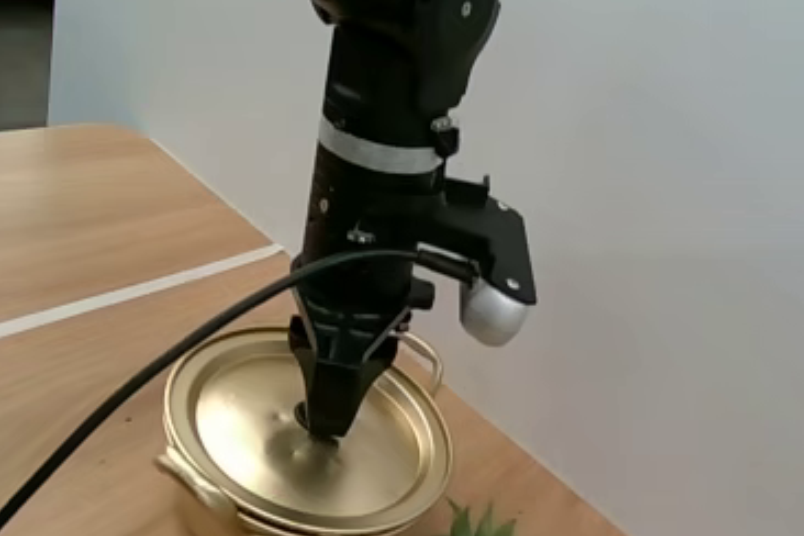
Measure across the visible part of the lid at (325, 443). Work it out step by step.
Physical span ≈ 16.7 cm
Endpoints: (168, 387), (445, 486)
Span in the image = √((445 − 168)² + (486 − 387)²) = 294 px
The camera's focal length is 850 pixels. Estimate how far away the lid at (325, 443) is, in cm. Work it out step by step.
Distance = focal length × physical span ÷ span in the image = 850 × 16.7 ÷ 294 = 48.3 cm
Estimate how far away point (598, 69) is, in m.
0.54
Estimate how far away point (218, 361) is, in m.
0.51
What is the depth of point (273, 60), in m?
0.68
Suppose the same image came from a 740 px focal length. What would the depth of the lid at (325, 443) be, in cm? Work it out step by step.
Distance = focal length × physical span ÷ span in the image = 740 × 16.7 ÷ 294 = 42.0 cm
